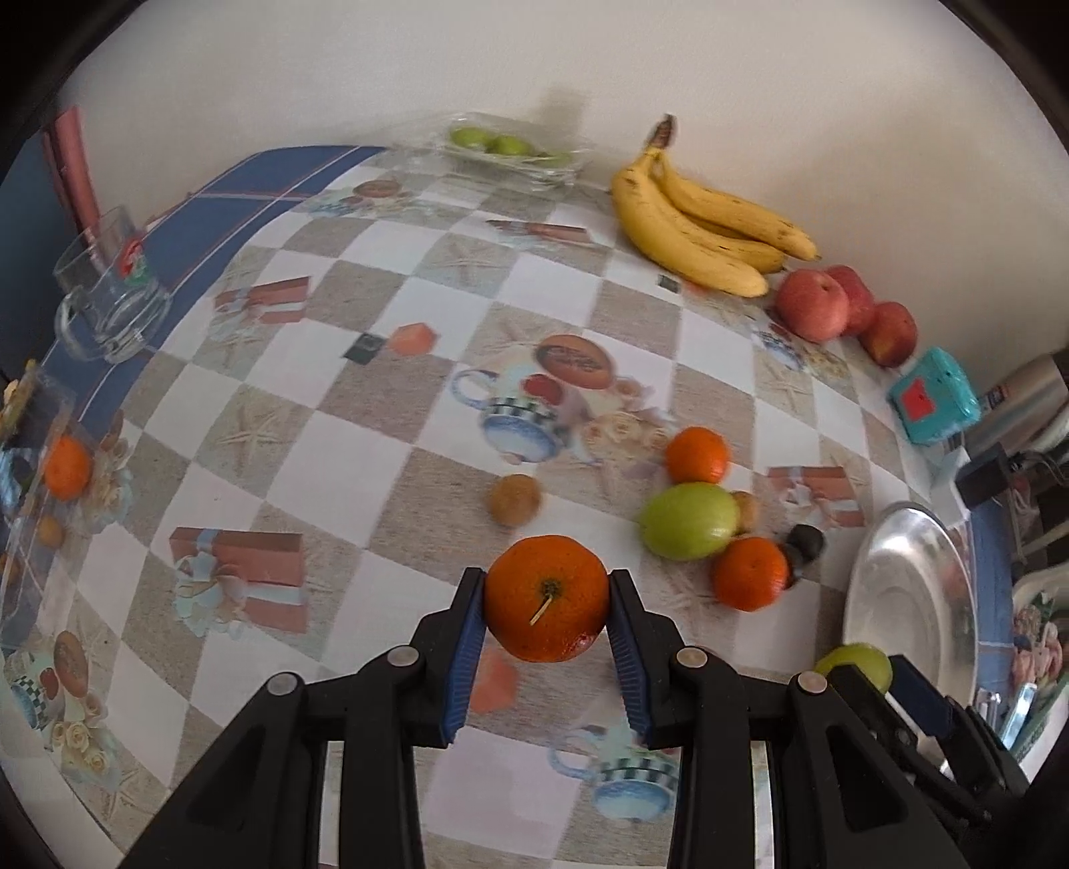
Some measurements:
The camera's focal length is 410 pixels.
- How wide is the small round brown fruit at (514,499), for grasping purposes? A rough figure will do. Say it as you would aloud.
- Two centimetres.
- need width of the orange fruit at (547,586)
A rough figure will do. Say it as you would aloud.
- Three centimetres.
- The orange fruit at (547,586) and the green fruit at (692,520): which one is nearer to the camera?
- The orange fruit.
